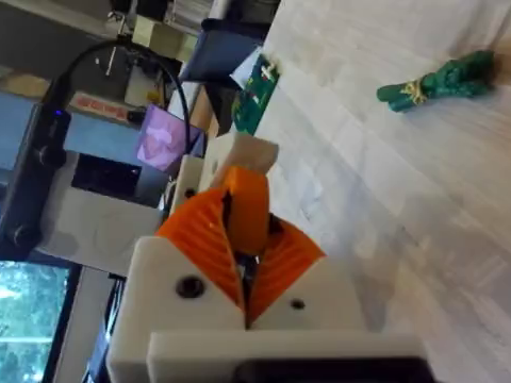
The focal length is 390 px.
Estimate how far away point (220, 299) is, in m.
0.136
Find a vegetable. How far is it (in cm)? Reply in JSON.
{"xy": [438, 79], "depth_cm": 30.5}
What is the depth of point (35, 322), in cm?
378.3
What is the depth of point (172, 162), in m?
1.752
